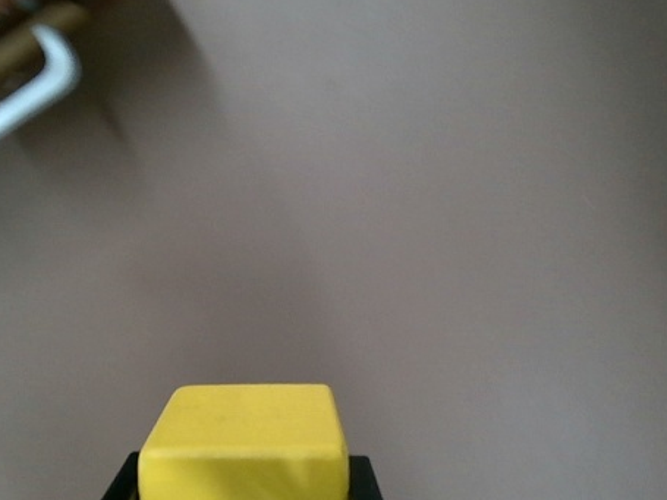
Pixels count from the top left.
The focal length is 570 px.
Q: distance between pixel (326,474) and the yellow block at (245,489)? Round it. Use a full sentence.
The straight-line distance between pixel (326,474) and the yellow block at (245,489) is 2 centimetres.
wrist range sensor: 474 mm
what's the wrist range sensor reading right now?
the wrist range sensor reads 474 mm.
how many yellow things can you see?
just one
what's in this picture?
a plain greyish-brown surface with a yellow block-like piece with black parts beside it at the bottom edge, and a blurry white curved thing in the top left corner.
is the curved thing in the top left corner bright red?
no, it's white
